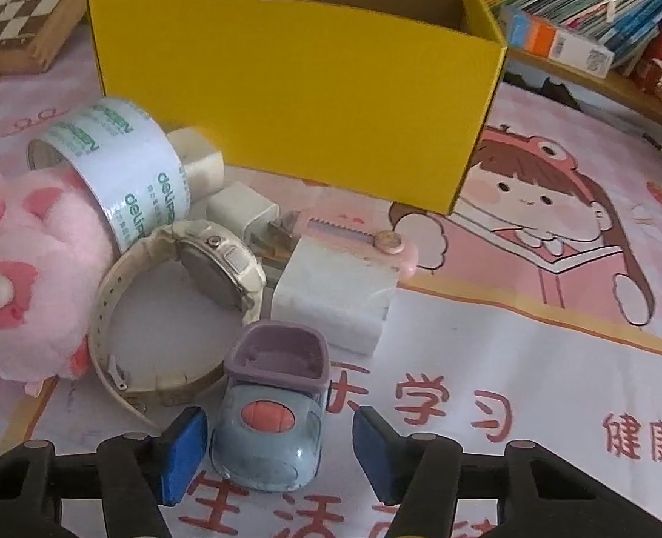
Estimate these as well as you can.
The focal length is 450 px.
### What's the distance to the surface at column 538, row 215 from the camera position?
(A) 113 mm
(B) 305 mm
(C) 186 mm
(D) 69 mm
(B)

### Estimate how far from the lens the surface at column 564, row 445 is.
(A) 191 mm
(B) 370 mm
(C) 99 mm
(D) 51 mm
(A)

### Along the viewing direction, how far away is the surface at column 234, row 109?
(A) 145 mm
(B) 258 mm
(B)

